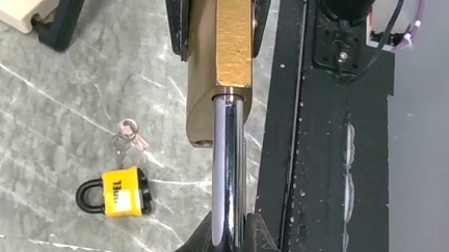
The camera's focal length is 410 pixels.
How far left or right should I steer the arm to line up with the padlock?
Should be 0.117 m to the left.

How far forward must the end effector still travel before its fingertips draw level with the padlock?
About 0.149 m along the axis.

